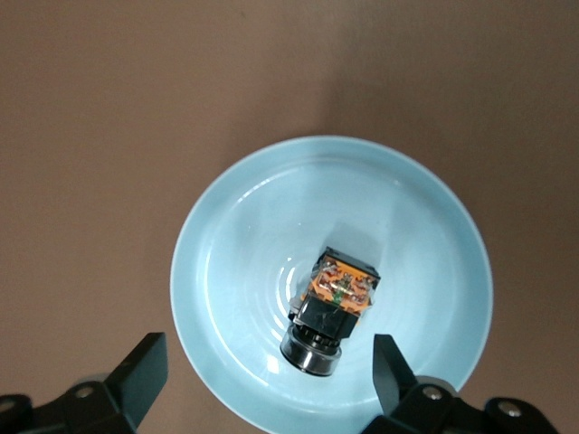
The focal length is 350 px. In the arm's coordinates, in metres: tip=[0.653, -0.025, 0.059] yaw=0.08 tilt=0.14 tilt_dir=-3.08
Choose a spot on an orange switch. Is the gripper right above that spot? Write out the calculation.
Orange switch: at (330, 313)
Going straight down, the gripper lands at: (285, 320)
Error right in the image ~ 0.027 m
Error up in the image ~ 0.009 m
Image right, in the arm's axes = (cos(yaw), sin(yaw)) = (cos(0.08), sin(0.08)) = (0.997, 0.080)
Image up, in the arm's axes = (-sin(yaw), cos(yaw)) = (-0.080, 0.997)
Move = error right * image right + error up * image up = 0.027 * (0.997, 0.080) + 0.009 * (-0.080, 0.997) = (0.026, 0.011) m
Target = tip + move = (0.653, -0.025) + (0.026, 0.011) = (0.679, -0.014) m
Length of the move = sqrt(0.026**2 + 0.011**2) = 0.028 m
Lined up (within 0.02 m)? 0.028 >= 0.02, so no
